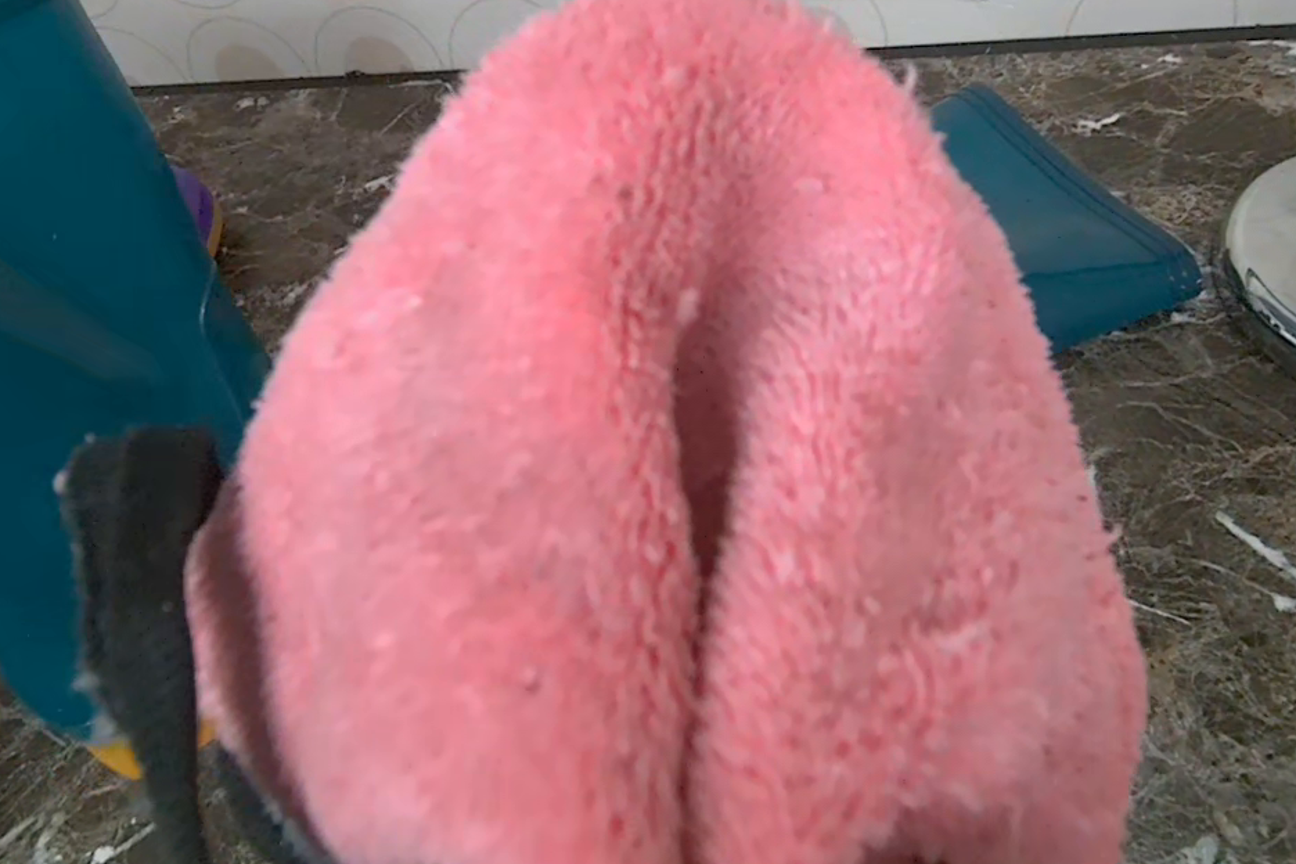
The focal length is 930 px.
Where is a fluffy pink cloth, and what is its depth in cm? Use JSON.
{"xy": [662, 605], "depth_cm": 7.5}
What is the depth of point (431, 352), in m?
0.081
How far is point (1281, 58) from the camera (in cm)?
56.7
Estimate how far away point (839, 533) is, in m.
0.078
